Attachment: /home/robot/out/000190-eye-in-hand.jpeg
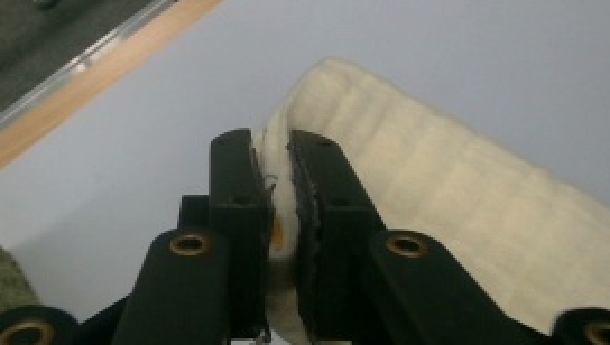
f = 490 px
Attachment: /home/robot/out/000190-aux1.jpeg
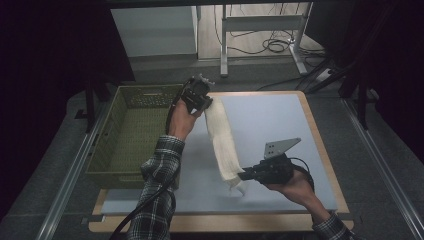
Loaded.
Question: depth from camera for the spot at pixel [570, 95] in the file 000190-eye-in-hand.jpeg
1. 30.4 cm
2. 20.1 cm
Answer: 1.

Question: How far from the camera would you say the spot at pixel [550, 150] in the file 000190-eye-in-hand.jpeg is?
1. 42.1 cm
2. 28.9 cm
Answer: 2.

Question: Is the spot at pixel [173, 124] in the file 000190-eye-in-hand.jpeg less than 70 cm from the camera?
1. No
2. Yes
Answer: 2.

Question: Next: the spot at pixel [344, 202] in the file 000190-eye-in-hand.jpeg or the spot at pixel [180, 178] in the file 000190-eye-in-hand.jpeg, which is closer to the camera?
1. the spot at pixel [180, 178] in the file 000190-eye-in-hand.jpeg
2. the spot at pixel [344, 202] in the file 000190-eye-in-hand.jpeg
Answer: 2.

